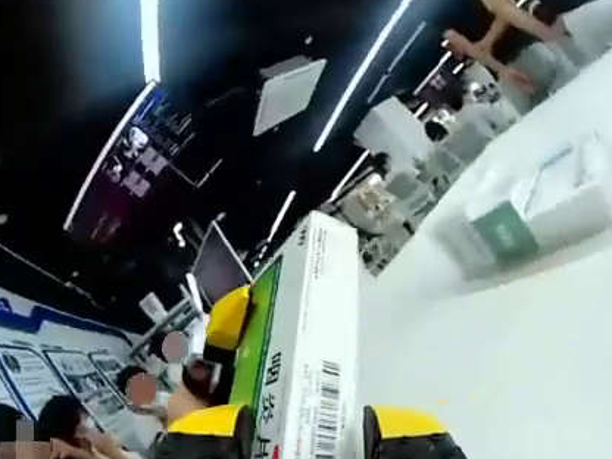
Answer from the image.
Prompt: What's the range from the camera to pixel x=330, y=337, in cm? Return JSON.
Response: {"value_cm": 11.2}

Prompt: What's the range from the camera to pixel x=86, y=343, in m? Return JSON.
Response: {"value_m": 2.550}

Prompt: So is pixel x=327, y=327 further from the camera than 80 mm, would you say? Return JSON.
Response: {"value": true}

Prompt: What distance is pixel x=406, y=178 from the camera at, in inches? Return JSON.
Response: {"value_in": 129.7}

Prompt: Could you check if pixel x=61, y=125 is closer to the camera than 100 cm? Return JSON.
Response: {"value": false}

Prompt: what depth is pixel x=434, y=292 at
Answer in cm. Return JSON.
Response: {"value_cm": 35.0}

